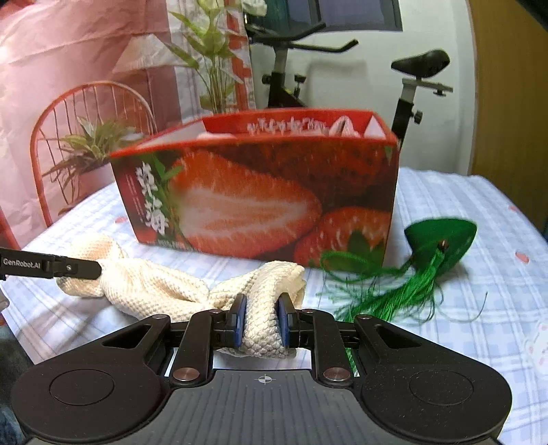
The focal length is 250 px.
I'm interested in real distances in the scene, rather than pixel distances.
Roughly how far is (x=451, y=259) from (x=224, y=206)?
0.720 ft

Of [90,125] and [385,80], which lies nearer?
[90,125]

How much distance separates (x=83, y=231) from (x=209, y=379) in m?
0.462

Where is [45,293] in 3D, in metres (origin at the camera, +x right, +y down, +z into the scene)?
(-0.297, 0.073, 0.250)

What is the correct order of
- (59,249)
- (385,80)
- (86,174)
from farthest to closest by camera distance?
(385,80) > (86,174) > (59,249)

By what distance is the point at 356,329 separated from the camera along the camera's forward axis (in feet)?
0.268

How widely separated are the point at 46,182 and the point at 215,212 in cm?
59.0

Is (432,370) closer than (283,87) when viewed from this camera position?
Yes

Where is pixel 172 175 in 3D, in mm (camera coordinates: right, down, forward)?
(-89, -65, 240)

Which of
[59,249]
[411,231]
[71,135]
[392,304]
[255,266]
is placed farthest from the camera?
[71,135]

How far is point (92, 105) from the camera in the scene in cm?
52.3

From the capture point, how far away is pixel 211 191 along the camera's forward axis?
23.5cm

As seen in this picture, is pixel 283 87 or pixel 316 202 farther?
pixel 283 87

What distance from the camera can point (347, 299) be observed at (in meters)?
0.205

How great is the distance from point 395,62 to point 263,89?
644 mm

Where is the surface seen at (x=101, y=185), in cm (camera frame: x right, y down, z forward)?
(-46.8, -15.8, 62.9)

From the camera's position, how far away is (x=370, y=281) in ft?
0.718

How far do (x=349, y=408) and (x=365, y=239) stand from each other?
182mm

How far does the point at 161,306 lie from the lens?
145mm

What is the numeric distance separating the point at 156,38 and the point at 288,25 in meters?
1.040

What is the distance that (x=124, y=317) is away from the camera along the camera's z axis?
0.210 metres

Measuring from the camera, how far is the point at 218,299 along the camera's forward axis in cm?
14.5

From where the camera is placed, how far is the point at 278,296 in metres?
0.128
